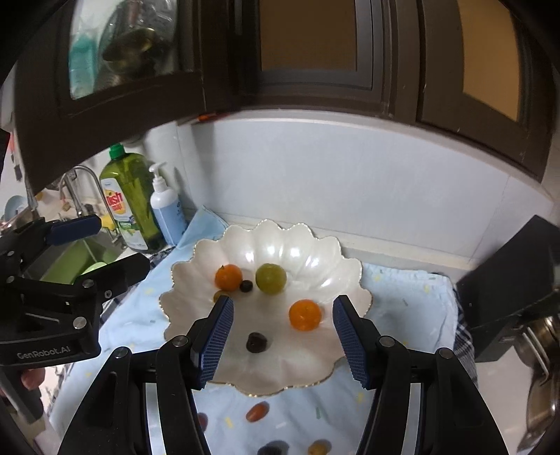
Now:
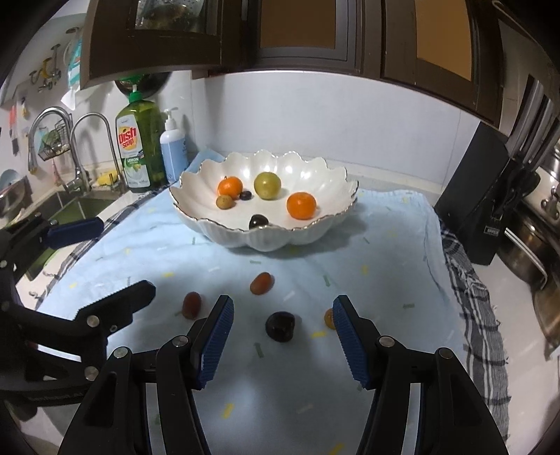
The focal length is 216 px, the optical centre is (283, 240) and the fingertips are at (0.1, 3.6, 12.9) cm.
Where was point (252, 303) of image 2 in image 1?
[246, 430]
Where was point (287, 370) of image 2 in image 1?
out of view
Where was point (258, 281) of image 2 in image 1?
[253, 411]
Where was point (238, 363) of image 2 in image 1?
out of view
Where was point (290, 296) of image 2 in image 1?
[281, 426]
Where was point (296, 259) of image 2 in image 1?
[293, 385]
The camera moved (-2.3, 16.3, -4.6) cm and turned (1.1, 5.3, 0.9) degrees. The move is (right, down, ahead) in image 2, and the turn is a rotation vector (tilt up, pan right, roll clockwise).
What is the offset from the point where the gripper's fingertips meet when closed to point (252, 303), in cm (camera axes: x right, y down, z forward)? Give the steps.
Same point in image 1: (246, 430)
Lens distortion: too large to triangulate
Estimated depth ≈ 21.9 cm
Right of the camera ≈ -3.2 cm
Down from the camera ≈ 6.6 cm
From the fingertips = (right, down, depth) - fingertips = (-3.2, 6.6, 21.9) - (0.1, 3.6, 12.9) = (-3.3, 3.0, 9.0) cm
Is that point where the fingertips would close? no
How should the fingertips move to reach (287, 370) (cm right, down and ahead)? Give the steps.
Same point in image 1: out of view, so can't triangulate
Estimated depth ≈ 16.2 cm
Right of the camera ≈ 0.4 cm
Down from the camera ≈ 11.2 cm
From the fingertips = (right, down, depth) - fingertips = (0.4, 11.2, 16.2) - (0.1, 3.6, 12.9) = (0.3, 7.6, 3.3) cm
Is that point where the fingertips would close? no
